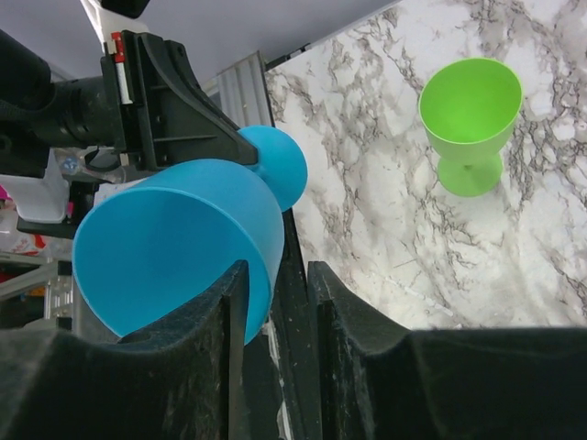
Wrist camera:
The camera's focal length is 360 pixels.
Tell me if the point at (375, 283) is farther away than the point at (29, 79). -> Yes
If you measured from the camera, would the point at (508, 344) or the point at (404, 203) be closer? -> The point at (508, 344) is closest.
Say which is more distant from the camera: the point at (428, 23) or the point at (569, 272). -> My answer is the point at (428, 23).
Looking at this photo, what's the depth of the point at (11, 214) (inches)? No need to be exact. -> Somewhere near 23 in.
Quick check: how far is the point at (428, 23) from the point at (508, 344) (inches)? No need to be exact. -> It's about 24 in.
